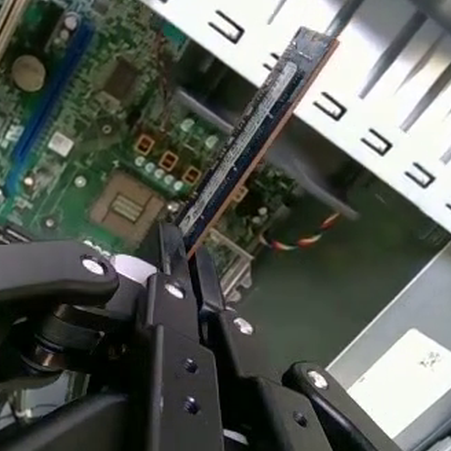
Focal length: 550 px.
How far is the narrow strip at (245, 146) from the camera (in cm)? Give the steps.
True size ~ 6.1 cm
Endpoints: (184, 241), (320, 33)
Size in the image = sqrt((320 - 184)**2 + (241 - 33)**2) = 249 px
Distance = focal length * true size / size in the image = 550 * 6.1 / 249 = 13.5 cm
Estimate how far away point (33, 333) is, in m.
0.102
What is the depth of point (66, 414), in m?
0.079
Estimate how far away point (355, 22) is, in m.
0.325
